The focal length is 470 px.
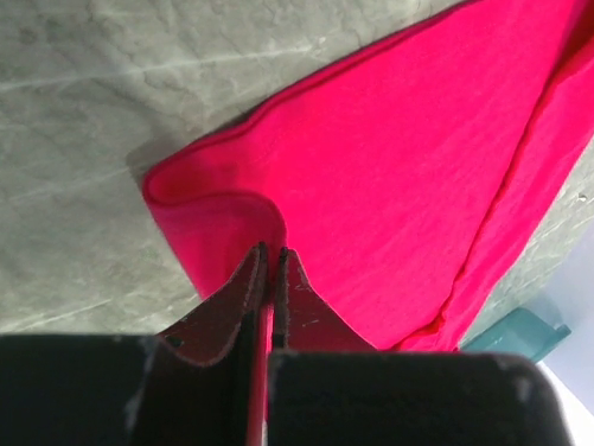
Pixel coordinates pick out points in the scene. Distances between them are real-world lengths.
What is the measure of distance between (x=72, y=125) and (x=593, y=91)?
288 mm

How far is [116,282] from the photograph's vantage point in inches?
7.47

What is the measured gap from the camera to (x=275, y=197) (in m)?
0.200

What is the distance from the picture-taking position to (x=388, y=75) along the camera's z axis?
18.1cm

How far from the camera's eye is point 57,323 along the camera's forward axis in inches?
7.43

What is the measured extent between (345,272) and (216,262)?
124 mm

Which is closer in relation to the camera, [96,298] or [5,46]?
[5,46]

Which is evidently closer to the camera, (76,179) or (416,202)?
(76,179)

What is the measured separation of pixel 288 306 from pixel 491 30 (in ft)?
0.539

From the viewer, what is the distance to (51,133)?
127 millimetres

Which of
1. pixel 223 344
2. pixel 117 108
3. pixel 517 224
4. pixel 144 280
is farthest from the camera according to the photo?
pixel 517 224

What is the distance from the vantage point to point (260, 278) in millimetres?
116

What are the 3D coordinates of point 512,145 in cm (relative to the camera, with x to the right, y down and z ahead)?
(14.0, -5.1, 29.9)

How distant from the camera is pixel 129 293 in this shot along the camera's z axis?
7.86 inches

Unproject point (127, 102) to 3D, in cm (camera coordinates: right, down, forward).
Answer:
(-4.9, -3.5, 13.2)

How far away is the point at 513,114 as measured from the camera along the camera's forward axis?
0.877ft

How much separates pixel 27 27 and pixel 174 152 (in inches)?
2.33

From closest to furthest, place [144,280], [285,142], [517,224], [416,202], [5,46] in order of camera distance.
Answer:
1. [5,46]
2. [285,142]
3. [144,280]
4. [416,202]
5. [517,224]

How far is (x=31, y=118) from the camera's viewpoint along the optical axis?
0.121 m

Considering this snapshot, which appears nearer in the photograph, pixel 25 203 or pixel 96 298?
pixel 25 203

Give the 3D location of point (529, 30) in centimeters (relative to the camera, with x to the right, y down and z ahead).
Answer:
(10.8, -9.0, 21.1)

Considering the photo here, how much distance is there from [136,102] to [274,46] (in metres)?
0.046

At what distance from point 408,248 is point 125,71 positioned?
247mm
